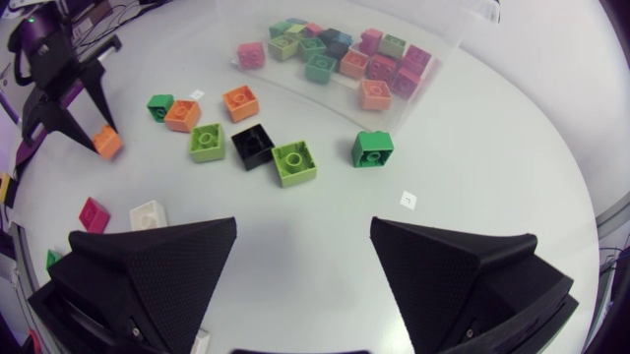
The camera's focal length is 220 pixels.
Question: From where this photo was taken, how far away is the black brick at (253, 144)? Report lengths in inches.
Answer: 8.1

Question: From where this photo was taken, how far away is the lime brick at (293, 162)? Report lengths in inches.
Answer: 8.0

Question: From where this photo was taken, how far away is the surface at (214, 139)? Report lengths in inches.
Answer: 8.2

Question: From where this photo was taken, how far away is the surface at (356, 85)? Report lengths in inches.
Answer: 7.7

